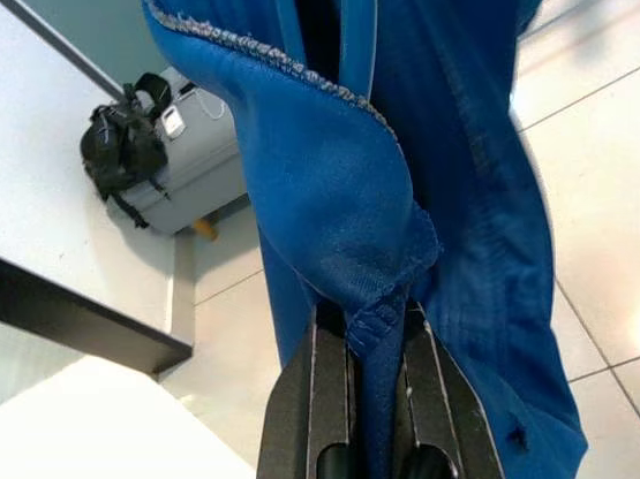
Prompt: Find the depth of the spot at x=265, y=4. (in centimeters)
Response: The depth is 8.4cm.

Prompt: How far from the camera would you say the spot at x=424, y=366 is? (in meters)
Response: Depth: 0.074m.

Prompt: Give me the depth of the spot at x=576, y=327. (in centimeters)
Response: That's 80.1cm.

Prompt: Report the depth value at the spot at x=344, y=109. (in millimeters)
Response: Estimated at 71mm.

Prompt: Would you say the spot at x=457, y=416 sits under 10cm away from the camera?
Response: yes

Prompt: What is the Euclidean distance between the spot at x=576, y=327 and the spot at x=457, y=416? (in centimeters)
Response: Close to 85.6cm.

